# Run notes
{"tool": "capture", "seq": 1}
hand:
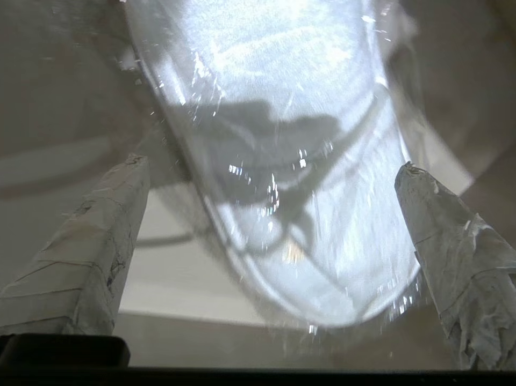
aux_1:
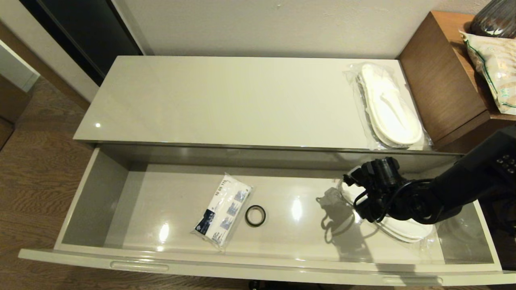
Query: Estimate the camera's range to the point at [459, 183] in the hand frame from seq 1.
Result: 0.273 m
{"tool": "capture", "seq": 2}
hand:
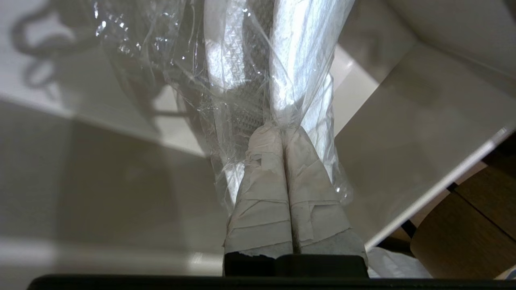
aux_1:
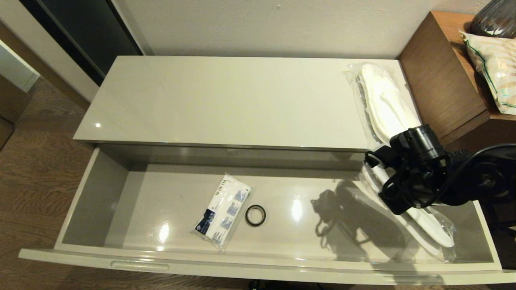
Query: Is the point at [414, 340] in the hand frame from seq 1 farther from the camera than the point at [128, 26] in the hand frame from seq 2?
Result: yes
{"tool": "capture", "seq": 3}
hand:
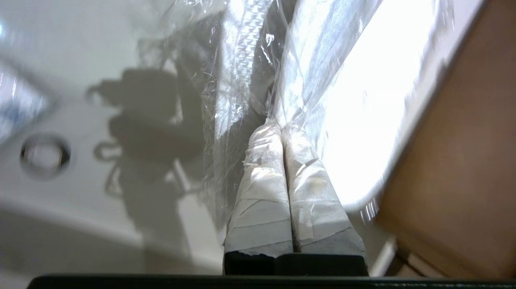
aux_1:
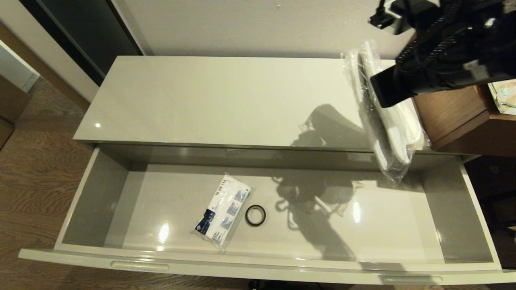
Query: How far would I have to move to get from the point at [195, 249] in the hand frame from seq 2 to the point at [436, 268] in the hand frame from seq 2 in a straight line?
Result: 0.621 m
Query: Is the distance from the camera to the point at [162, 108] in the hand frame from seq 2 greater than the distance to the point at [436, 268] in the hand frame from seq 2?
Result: no
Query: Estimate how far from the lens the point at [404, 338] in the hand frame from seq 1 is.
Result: 0.289 m
